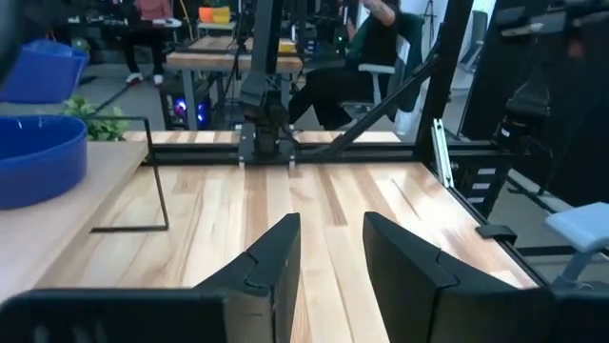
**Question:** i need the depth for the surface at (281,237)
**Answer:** ~8.3 cm

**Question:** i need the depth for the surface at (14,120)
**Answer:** ~32.2 cm

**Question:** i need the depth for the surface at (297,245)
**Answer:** ~8.7 cm

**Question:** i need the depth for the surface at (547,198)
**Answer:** ~212.8 cm

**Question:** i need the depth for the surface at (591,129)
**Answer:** ~189.8 cm

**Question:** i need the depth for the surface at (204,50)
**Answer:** ~206.3 cm

